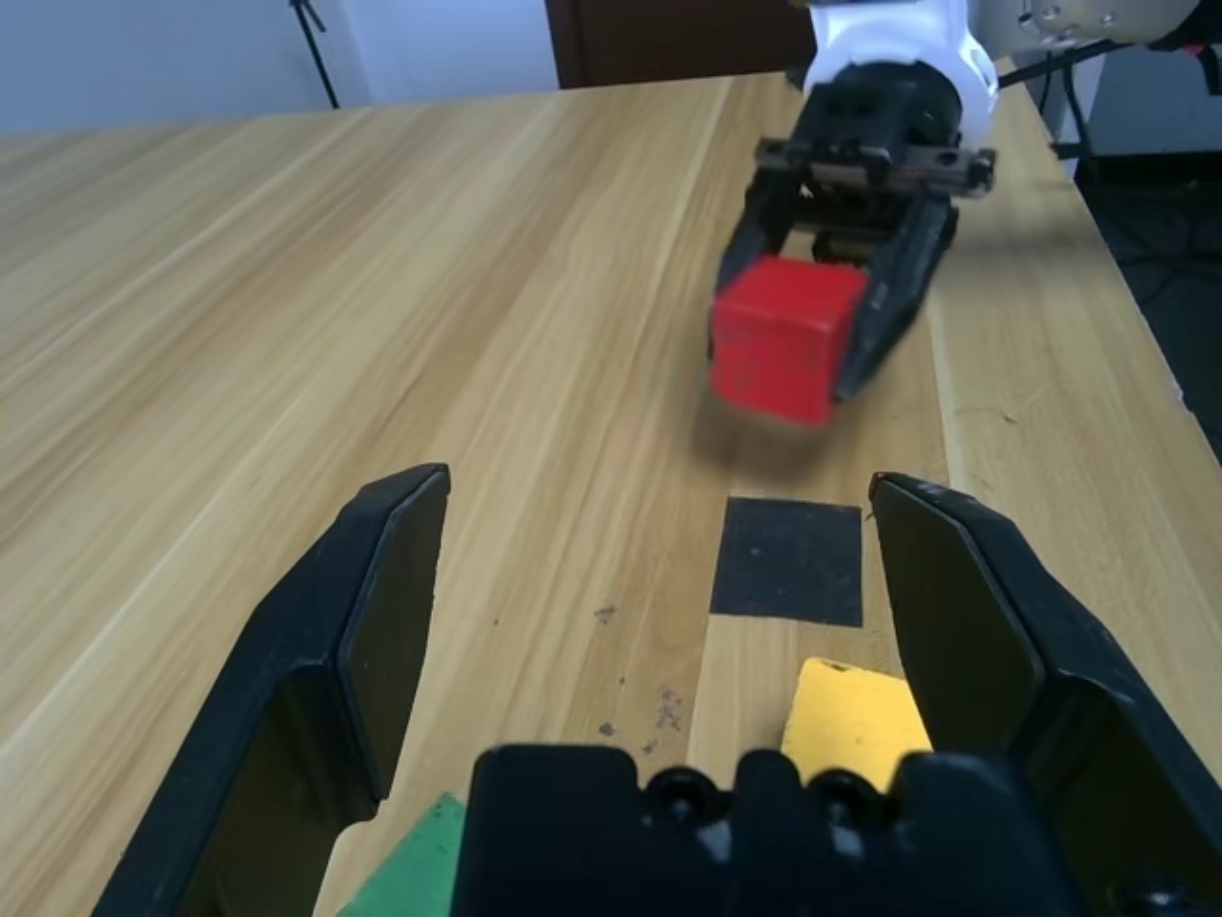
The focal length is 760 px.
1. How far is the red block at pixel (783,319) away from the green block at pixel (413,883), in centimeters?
18.0 centimeters.
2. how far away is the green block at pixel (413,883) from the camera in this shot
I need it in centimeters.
15.2 centimeters.
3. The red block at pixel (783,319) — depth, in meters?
0.234 meters.
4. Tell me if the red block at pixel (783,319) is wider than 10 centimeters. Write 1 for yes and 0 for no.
0
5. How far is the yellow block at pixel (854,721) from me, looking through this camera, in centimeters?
16.7 centimeters.
